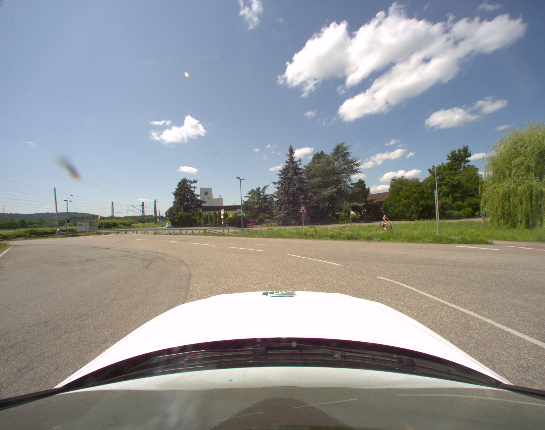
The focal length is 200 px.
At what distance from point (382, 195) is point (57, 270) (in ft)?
185

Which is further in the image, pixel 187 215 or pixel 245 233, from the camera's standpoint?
pixel 187 215

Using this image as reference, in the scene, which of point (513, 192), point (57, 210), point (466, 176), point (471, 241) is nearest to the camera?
point (471, 241)

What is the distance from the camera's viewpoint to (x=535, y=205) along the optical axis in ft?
54.9

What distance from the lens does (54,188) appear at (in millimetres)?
30407

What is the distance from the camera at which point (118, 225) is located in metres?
45.1

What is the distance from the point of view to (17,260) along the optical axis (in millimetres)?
9935

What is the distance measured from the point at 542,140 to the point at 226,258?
27362 millimetres

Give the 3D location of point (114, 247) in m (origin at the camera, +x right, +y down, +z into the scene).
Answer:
(-11.10, 2.25, 13.99)

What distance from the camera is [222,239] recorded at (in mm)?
17627

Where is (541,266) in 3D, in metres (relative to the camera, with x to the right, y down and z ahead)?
(7.58, 1.48, 5.83)

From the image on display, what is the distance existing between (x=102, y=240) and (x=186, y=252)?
1675 centimetres

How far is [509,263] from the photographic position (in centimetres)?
622

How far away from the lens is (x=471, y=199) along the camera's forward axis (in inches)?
1637

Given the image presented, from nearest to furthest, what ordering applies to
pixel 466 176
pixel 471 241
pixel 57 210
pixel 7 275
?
pixel 7 275 < pixel 471 241 < pixel 57 210 < pixel 466 176

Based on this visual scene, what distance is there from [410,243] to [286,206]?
25.0 meters

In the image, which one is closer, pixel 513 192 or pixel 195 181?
pixel 513 192

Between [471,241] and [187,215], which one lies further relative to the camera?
[187,215]

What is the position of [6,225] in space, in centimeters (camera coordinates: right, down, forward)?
(-2804, 118, 2123)

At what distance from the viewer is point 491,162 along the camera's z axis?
19.8 metres

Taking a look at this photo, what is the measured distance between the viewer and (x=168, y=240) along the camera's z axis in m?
19.1

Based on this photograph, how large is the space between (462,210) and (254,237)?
146 feet

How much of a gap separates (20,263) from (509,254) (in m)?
20.5
